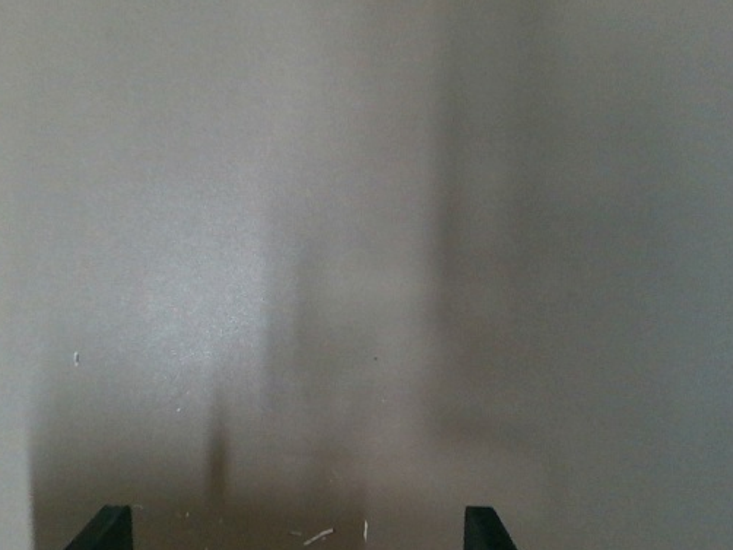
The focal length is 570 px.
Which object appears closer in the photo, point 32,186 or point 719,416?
point 32,186

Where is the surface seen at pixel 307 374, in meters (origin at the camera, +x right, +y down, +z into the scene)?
(-0.029, 0.049, 0.274)

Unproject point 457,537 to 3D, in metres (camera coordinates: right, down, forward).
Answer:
(0.046, 0.133, 0.282)

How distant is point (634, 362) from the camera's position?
28.0 cm

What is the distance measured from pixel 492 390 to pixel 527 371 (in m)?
0.019

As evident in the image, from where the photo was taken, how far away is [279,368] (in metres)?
0.273

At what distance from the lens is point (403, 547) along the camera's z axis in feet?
0.922

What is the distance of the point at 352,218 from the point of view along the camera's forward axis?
10.66 inches

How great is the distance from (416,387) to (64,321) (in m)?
0.175

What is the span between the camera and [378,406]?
0.276 m

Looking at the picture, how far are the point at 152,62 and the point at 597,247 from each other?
0.745 ft

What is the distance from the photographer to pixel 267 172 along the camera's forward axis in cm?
26.8

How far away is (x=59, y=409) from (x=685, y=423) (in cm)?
31.1

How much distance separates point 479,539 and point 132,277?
8.08 inches

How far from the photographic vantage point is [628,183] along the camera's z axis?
276 mm

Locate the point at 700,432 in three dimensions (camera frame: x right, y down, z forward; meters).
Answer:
(0.165, 0.078, 0.283)

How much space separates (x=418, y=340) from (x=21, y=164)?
0.682 feet

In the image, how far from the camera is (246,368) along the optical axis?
0.273m

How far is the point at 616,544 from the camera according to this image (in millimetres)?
285
